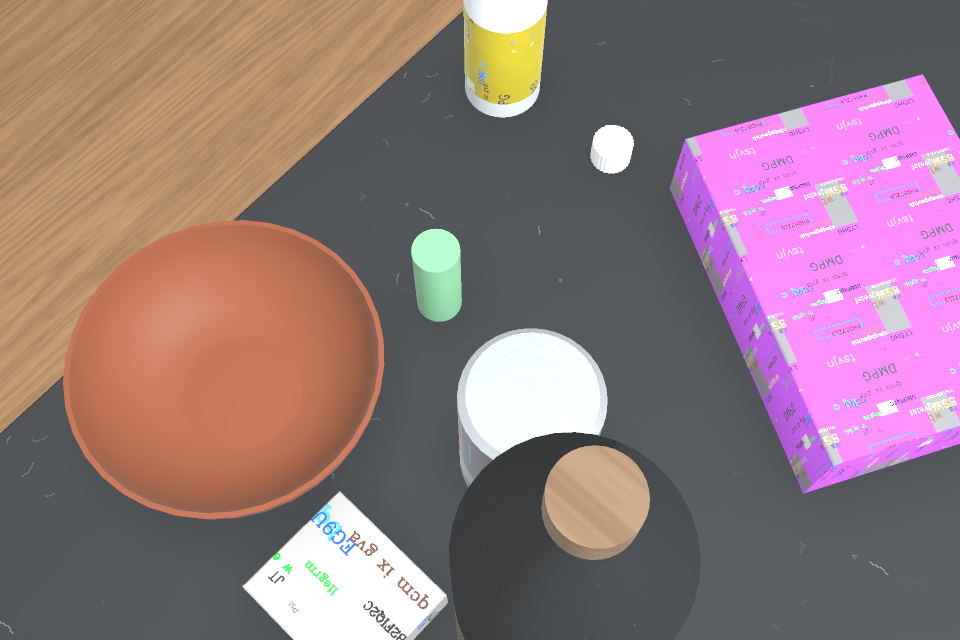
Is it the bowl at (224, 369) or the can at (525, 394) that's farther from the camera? The bowl.
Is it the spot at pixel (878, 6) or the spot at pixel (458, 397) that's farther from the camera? The spot at pixel (878, 6).
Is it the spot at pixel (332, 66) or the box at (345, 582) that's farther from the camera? The spot at pixel (332, 66).
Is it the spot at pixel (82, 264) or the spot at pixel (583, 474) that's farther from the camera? The spot at pixel (82, 264).
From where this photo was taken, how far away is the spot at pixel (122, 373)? 64.0 centimeters.
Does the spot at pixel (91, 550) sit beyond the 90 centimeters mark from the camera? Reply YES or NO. NO.
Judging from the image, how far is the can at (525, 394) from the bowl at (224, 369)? 21.0 centimeters.
